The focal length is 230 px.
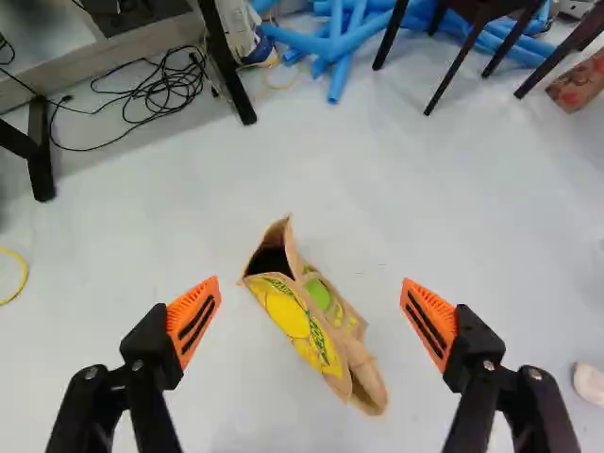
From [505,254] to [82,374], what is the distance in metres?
1.147

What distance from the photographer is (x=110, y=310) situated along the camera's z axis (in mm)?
776

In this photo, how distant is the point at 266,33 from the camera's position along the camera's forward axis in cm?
104.3

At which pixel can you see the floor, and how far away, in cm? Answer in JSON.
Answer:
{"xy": [472, 208], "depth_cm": 91.4}

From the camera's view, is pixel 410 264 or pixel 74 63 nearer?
pixel 410 264

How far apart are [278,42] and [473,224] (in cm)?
123.4

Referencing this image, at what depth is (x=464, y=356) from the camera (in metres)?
0.110

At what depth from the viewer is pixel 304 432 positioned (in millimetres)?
689

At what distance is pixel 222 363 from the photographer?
29.10 inches

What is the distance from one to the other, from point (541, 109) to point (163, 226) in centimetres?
183.1

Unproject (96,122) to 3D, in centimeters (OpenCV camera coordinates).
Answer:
(-97.9, -52.1, 99.8)

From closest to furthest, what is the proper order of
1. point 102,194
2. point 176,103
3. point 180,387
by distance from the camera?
point 180,387 < point 102,194 < point 176,103

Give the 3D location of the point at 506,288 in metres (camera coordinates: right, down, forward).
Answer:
(0.725, 0.194, 0.825)

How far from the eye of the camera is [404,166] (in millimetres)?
961

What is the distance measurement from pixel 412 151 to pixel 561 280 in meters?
0.761

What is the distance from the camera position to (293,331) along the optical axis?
0.680 metres

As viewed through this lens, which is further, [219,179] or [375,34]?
[375,34]

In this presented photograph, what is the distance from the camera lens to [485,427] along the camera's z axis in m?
0.081
